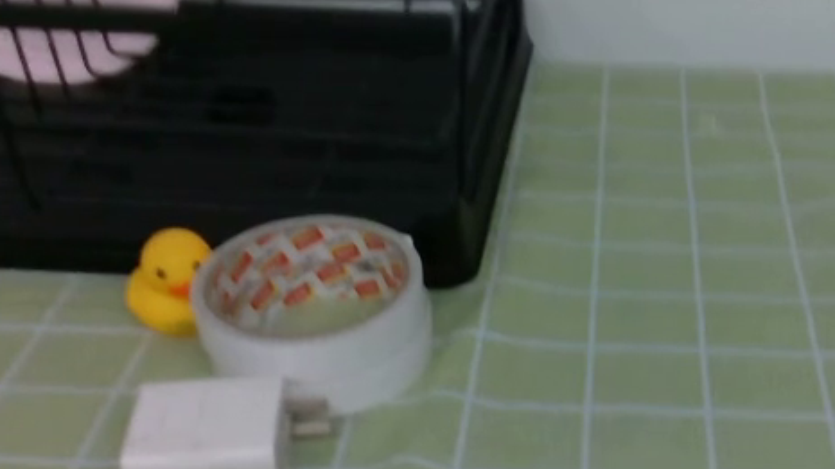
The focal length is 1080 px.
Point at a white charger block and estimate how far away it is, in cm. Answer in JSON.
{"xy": [205, 444], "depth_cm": 37.2}
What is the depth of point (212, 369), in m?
0.434
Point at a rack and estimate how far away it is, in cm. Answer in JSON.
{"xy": [288, 96], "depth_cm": 59.5}
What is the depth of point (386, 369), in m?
0.423
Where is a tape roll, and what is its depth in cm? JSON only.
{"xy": [313, 300], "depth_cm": 48.2}
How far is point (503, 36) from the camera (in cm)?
61.7
